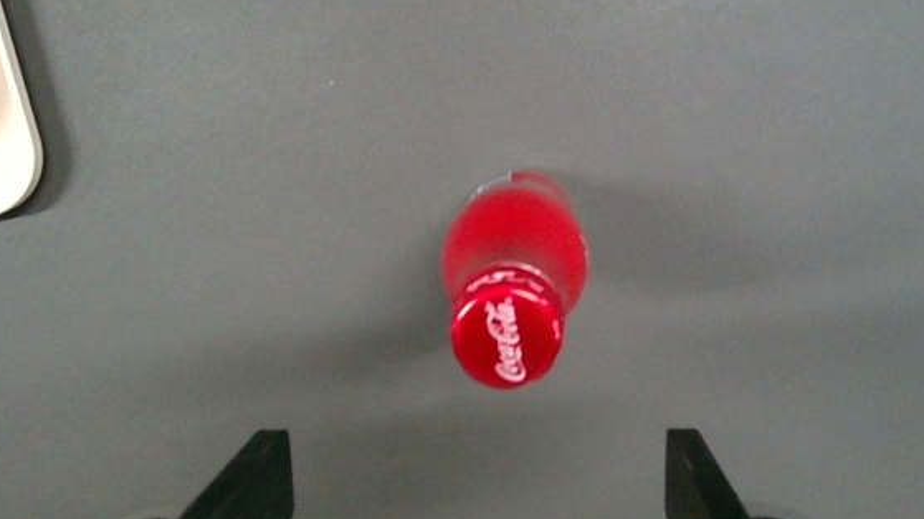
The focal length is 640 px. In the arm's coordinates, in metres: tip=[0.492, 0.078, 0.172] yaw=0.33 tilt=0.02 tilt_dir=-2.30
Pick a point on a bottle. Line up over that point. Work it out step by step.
Bottle: pixel (513, 253)
Going straight down, the gripper lands at: (499, 280)
Error right in the image ~ 0.010 m
Error up in the image ~ 0.043 m
Image right, in the arm's axes = (cos(yaw), sin(yaw)) = (cos(0.33), sin(0.33)) = (0.946, 0.324)
Image up, in the arm's axes = (-sin(yaw), cos(yaw)) = (-0.324, 0.946)
Move = error right * image right + error up * image up = 0.010 * (0.946, 0.324) + 0.043 * (-0.324, 0.946) = (-0.004, 0.044) m
New position = tip + move = (0.492, 0.078) + (-0.004, 0.044) = (0.488, 0.122) m
Length of the move = sqrt((-0.004)**2 + 0.044**2) = 0.044 m
Lined up to begin with (within 0.02 m)? 0.044 >= 0.02, so no
